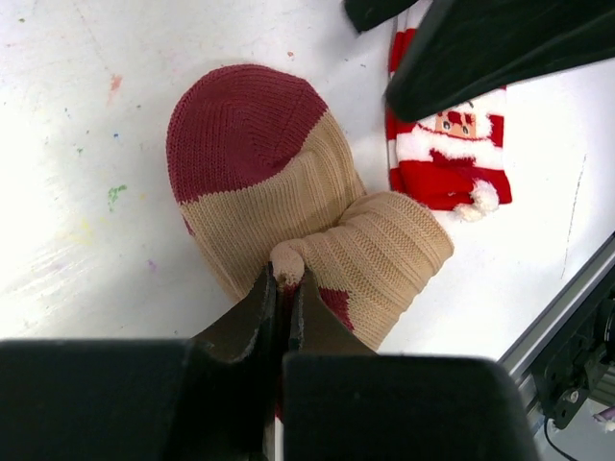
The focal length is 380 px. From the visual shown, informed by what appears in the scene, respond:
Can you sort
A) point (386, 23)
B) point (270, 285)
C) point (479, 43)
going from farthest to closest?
1. point (386, 23)
2. point (270, 285)
3. point (479, 43)

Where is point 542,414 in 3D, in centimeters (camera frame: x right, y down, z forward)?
(18.9, 14.5, 29.8)

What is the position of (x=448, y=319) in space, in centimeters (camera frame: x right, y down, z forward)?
(8.8, 5.4, 23.3)

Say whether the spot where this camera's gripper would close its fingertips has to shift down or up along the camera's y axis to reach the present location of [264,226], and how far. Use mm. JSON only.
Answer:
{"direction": "up", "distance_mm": 20}

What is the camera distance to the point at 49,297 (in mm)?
130

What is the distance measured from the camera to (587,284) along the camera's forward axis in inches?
12.24

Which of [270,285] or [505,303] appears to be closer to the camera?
[270,285]

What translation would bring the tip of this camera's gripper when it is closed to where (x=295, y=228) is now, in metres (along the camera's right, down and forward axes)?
(0.001, -0.020, 0.006)

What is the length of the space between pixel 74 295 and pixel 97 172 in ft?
0.147

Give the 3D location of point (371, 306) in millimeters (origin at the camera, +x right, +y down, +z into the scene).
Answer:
(25, 28, 144)

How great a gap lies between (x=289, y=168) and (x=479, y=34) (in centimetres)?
8.4

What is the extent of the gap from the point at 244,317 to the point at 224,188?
6.0cm

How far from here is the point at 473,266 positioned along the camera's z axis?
0.786 ft

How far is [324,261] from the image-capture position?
0.144 metres

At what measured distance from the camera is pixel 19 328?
0.416ft

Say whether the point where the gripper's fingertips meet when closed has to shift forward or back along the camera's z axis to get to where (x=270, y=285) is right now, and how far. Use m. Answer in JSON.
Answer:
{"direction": "back", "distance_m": 0.029}

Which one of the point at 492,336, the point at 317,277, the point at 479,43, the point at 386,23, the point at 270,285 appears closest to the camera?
the point at 479,43

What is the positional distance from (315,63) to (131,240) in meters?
0.111

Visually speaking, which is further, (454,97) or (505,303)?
(505,303)

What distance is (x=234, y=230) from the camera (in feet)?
0.472

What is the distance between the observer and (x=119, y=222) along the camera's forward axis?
0.139m

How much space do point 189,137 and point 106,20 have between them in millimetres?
51

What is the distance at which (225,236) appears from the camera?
5.61 inches

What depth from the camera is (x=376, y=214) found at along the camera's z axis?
149mm

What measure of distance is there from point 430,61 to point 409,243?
6.8 centimetres

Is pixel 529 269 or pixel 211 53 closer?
pixel 211 53

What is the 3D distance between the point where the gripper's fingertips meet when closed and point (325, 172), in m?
0.047
